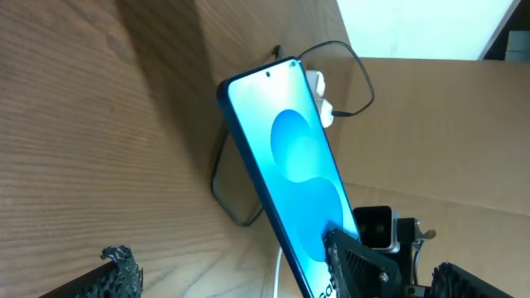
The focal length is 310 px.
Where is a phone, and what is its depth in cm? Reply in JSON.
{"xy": [264, 98], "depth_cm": 17.9}
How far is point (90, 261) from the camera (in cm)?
22.9
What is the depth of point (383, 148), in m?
0.97
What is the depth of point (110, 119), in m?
0.22
